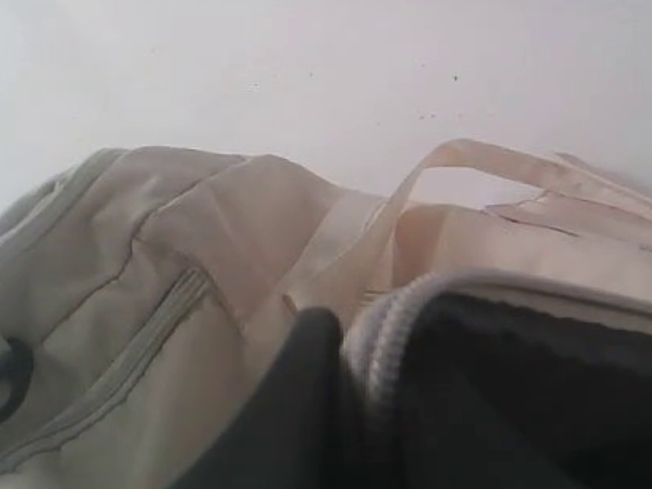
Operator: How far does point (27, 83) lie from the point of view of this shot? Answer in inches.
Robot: approximately 31.6 in
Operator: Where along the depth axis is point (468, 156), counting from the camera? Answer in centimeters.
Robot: approximately 55.4 cm
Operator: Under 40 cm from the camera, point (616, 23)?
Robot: no
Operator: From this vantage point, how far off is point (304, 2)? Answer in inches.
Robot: approximately 29.6 in
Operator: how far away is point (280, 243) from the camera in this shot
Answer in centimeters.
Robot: approximately 49.1 cm
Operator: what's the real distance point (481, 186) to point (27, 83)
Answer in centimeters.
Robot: approximately 50.9 cm
